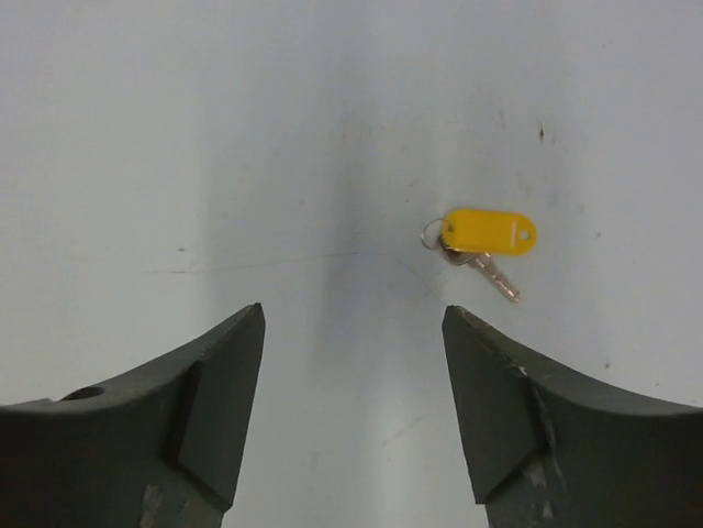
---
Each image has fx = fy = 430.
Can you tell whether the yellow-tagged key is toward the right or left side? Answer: right
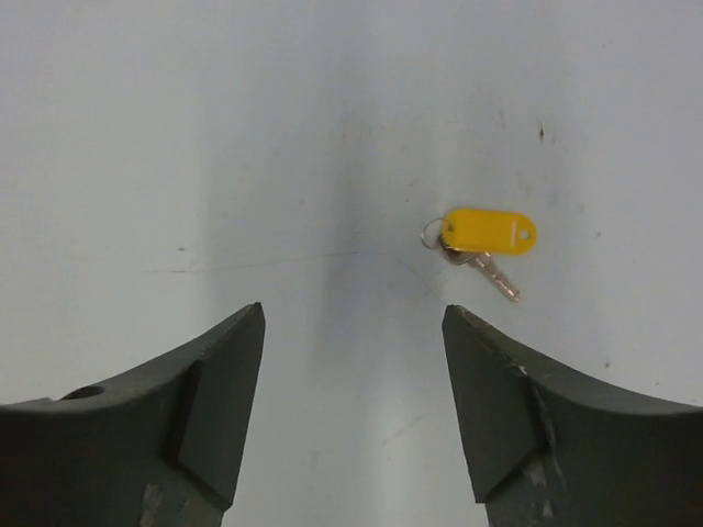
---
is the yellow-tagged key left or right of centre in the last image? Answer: right
